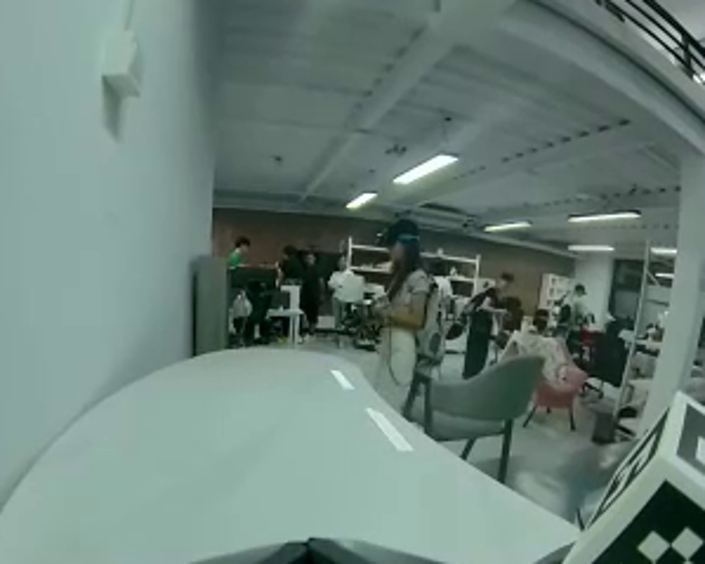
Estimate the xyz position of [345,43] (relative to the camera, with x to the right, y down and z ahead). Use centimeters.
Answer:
(-1.1, -165.4, 236.5)

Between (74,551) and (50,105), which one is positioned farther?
(50,105)

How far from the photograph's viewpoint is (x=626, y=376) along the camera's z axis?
123.56 inches

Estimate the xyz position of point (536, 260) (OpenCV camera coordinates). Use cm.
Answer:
(277.5, -39.6, 530.8)

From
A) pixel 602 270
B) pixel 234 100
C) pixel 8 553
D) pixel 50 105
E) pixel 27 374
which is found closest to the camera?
pixel 8 553

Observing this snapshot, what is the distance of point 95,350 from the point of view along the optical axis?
1.609ft

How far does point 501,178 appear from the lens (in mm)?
4611

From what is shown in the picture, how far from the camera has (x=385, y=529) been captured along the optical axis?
11.24 inches

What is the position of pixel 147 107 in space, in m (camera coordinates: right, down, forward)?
(-0.452, -0.425, 0.736)

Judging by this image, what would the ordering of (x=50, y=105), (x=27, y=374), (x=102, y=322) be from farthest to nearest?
(x=102, y=322) > (x=50, y=105) > (x=27, y=374)

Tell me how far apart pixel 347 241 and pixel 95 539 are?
494.7 cm

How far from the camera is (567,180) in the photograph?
4494mm

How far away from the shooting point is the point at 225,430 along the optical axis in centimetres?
44.8

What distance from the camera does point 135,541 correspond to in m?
0.210

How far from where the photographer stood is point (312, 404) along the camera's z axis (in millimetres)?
596

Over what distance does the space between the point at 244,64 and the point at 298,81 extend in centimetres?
47.2

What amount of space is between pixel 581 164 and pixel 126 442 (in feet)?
15.999

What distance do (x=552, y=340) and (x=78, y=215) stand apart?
13.995 feet

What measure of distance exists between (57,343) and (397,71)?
281.2 centimetres

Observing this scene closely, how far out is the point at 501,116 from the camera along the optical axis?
3.264 meters

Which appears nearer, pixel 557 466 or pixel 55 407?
pixel 55 407

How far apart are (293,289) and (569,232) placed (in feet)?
13.757

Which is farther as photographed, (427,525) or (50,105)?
(50,105)
